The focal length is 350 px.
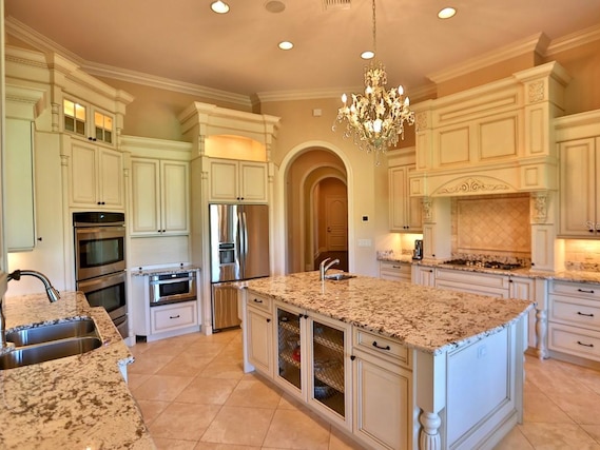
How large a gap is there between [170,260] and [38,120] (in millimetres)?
2218

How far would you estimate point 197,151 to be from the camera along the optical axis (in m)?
4.50

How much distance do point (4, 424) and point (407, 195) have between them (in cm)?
469

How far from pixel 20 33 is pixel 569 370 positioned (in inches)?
240

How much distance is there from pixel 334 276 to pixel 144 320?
7.84ft

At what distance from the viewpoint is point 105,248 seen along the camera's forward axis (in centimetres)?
369

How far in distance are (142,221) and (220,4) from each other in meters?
2.60

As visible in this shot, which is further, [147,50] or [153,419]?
[147,50]

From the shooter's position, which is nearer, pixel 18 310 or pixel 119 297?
pixel 18 310

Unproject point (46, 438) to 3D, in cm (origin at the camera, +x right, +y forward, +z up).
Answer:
(-73, 103, -62)

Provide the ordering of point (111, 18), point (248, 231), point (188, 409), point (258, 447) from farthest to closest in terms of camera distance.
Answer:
point (248, 231) → point (111, 18) → point (188, 409) → point (258, 447)

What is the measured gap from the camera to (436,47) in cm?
392

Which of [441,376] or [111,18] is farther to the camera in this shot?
[111,18]

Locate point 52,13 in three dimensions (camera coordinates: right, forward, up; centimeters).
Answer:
(-224, 321, 191)

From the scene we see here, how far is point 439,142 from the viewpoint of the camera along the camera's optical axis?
14.4 ft

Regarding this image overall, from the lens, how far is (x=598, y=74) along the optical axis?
3605 mm

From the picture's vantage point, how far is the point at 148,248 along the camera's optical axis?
4.56 metres

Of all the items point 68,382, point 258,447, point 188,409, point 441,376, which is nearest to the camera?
point 68,382

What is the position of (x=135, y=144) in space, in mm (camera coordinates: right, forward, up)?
(-1985, 4286, 968)

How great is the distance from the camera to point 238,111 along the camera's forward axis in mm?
4996

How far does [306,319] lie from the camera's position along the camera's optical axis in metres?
2.50

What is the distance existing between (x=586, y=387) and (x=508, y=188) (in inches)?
76.4

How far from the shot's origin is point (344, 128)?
518 cm
